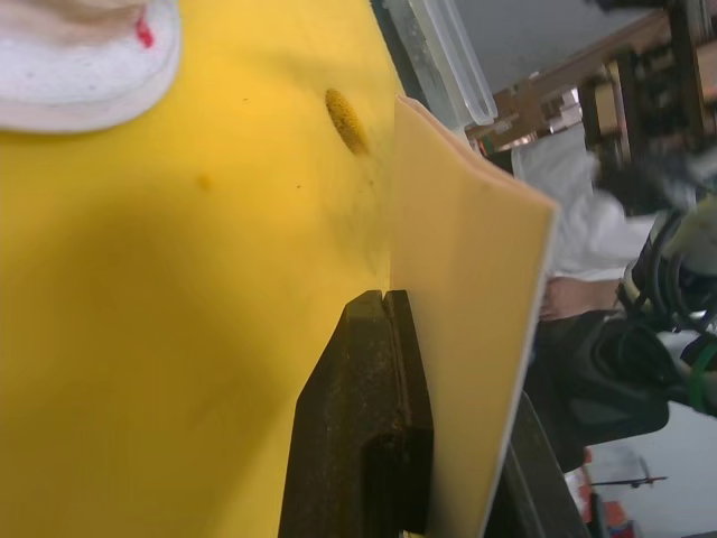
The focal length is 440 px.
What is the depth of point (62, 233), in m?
0.101
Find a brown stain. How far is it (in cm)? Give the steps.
Pixel: (344, 118)
Endpoints: (329, 88), (362, 153)
Size in the image = √((362 - 329)² + (153 - 88)²) = 73 px
Actual size ≈ 4.0 cm
Depth = focal length × actual size / size in the image = 440 × 4.0 / 73 = 24.1 cm
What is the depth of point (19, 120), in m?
0.092
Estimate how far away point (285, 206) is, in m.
0.175
